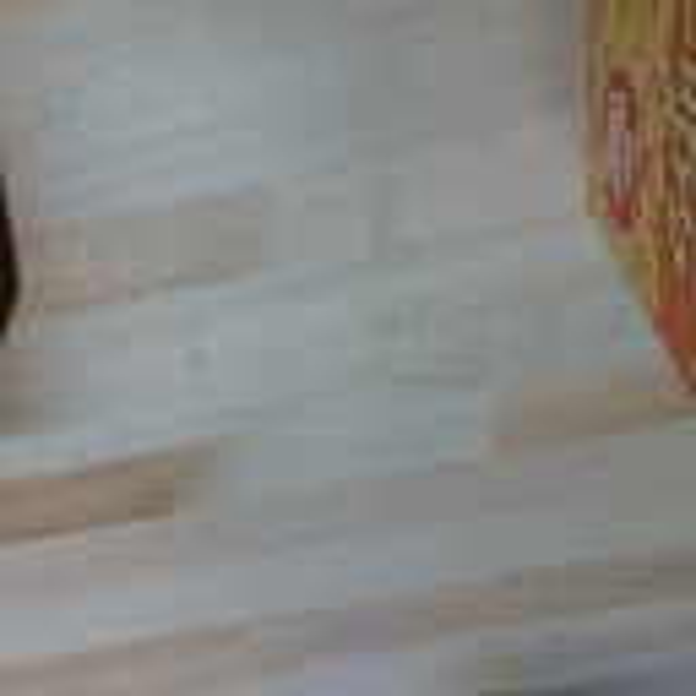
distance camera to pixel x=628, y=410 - 38 centimeters
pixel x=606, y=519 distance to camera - 41 centimeters
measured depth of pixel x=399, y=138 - 31 centimeters
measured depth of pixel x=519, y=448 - 38 centimeters
